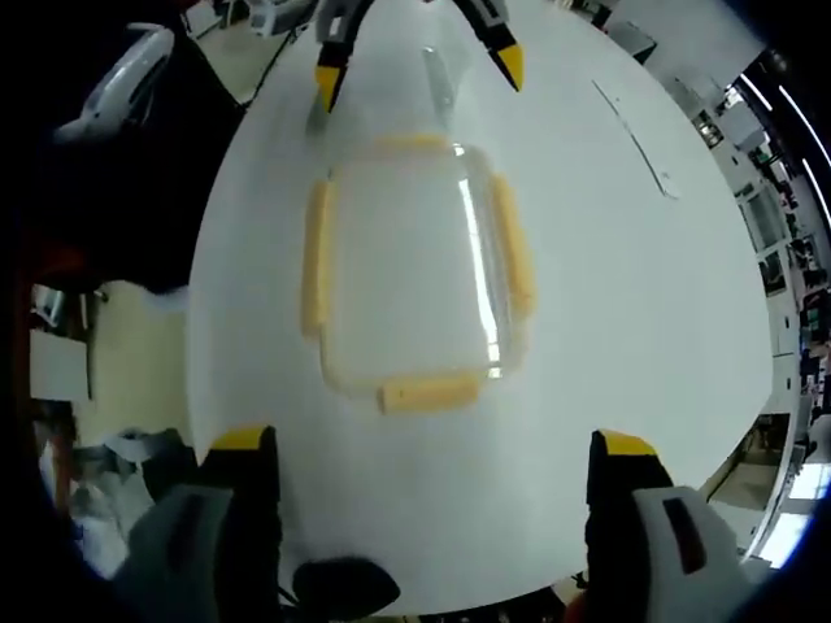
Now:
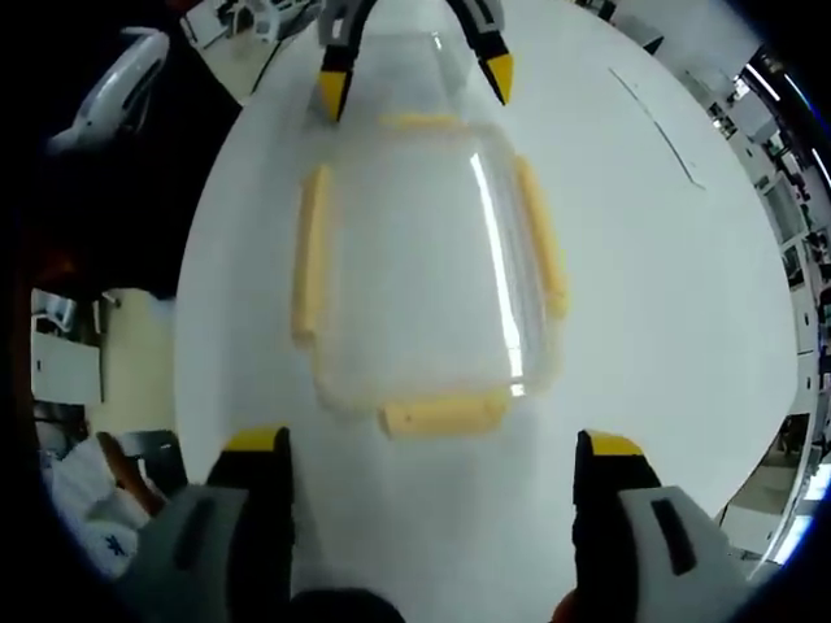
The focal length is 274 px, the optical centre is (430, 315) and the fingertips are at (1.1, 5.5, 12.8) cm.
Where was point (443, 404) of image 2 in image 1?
[431, 383]
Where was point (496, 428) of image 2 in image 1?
[475, 404]
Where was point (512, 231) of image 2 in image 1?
[487, 244]
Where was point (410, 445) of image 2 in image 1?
[403, 418]
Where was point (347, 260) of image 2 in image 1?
[350, 265]
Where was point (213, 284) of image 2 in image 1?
[225, 282]
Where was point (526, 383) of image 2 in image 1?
[502, 367]
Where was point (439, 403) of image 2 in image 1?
[428, 382]
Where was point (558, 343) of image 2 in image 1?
[525, 336]
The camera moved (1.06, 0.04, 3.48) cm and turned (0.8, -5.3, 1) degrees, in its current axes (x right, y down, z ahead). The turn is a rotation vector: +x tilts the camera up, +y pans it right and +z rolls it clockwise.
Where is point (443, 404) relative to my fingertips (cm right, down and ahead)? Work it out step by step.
Match in image 1: (431, 383)
Lens distortion: too large to triangulate
Estimated depth ≈ 14.6 cm
Right of the camera ≈ 0.7 cm
Down from the camera ≈ 4.9 cm
Offset = (right, down, depth) − fingertips = (0.7, 4.9, 14.6) − (1.1, 5.5, 12.8) = (-0.4, -0.6, 1.8) cm
Would the fingertips close on that exact spot? no
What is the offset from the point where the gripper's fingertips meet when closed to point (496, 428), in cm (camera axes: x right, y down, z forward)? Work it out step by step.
Match in image 1: (475, 404)
Lens distortion: too large to triangulate
Estimated depth ≈ 14.4 cm
Right of the camera ≈ 3.8 cm
Down from the camera ≈ 6.5 cm
Offset = (right, down, depth) − fingertips = (3.8, 6.5, 14.4) − (1.1, 5.5, 12.8) = (2.7, 1.0, 1.6) cm
Would the fingertips close on that exact spot? no
